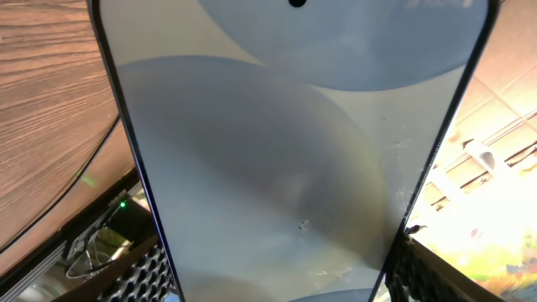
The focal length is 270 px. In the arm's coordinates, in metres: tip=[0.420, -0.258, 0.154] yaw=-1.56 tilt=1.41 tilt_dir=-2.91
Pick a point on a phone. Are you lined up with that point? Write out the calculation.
Phone: at (277, 168)
Spot straight below the gripper: (266, 247)
Error right in the picture ~ 0.028 m
Error up in the picture ~ 0.018 m
Picture right, in the arm's axes = (cos(yaw), sin(yaw)) = (cos(-1.56), sin(-1.56)) = (0.011, -1.000)
Picture up, in the arm's axes = (-sin(yaw), cos(yaw)) = (1.000, 0.011)
Move = error right * picture right + error up * picture up = 0.028 * (0.011, -1.000) + 0.018 * (1.000, 0.011) = (0.018, -0.028) m
Target = tip + move = (0.420, -0.258) + (0.018, -0.028) = (0.438, -0.286) m
Length of the move = sqrt(0.018**2 + (-0.028)**2) = 0.033 m
Lined up (within 0.02 m)? 0.033 >= 0.02, so no
